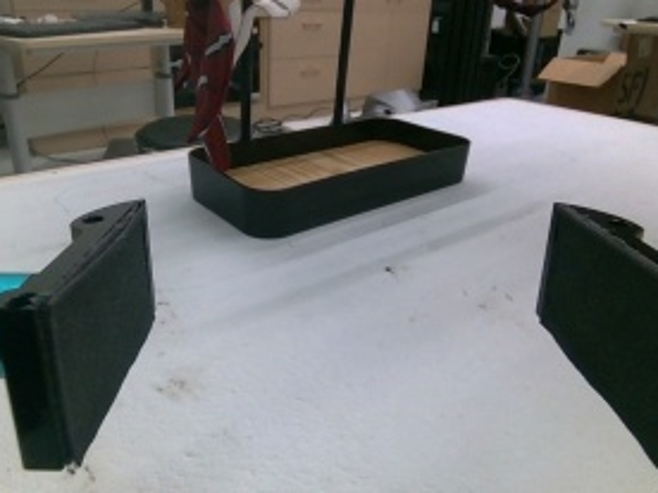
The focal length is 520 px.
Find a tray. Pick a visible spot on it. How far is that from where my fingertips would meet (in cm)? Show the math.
Where the fingertips would meet: at (343, 236), depth ~ 11.2 cm
Tray: at (258, 198), depth ~ 28.8 cm
Forward = object depth - fingertip depth = 28.8 - 11.2 = 17.6 cm
Right of the fingertips ~ -3.0 cm
Down from the fingertips ~ -1.0 cm
Distance = sqrt(forward**2 + right**2 + down**2) = sqrt(17.6**2 + (-3.0)**2 + (-1.0)**2) = 17.9 cm
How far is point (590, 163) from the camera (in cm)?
45.2
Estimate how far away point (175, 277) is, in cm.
25.2
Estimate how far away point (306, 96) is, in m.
3.35
